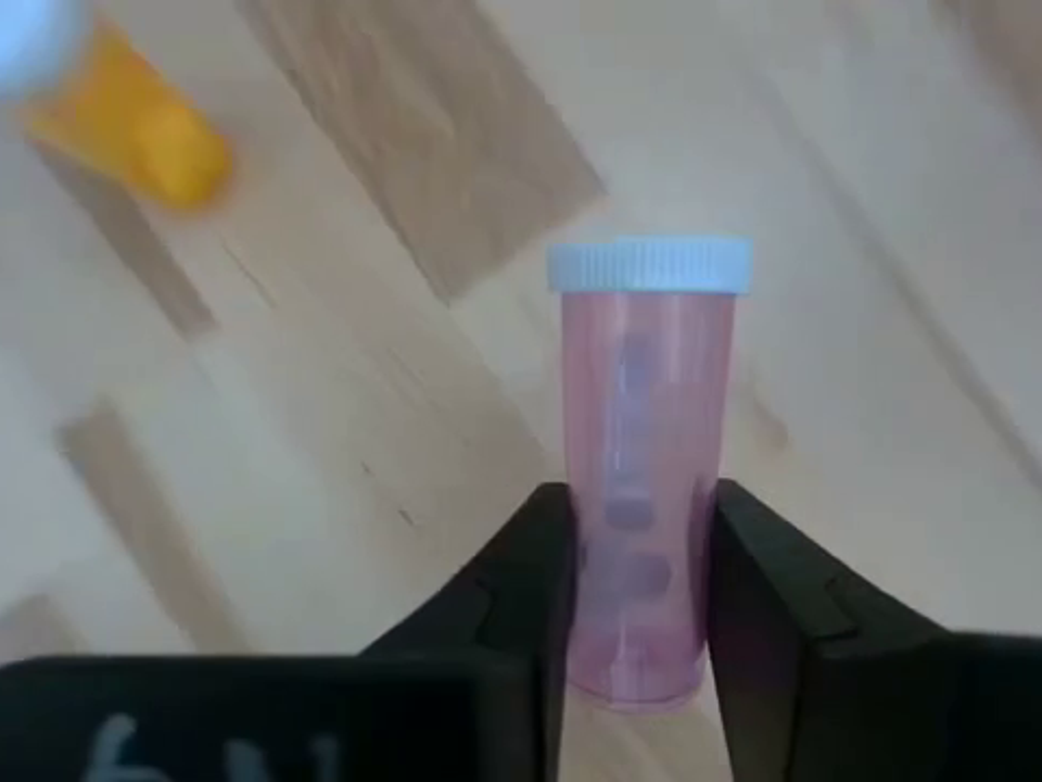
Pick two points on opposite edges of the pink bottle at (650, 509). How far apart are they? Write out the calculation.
Actual size ≈ 5.9 cm
Edges: (650, 237), (650, 707)
Size in the image = 707 - 237 = 470 px
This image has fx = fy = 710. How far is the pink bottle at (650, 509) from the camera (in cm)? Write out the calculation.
Distance from the camera = focal length * actual size / size in the image = 710 * 5.9 / 470 = 8.9 cm
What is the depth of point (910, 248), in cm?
15.7
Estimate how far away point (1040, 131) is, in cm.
15.9
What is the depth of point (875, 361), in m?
0.15
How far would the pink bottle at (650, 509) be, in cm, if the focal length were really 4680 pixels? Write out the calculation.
Distance from the camera = focal length * actual size / size in the image = 4680 * 5.9 / 470 = 58.7 cm
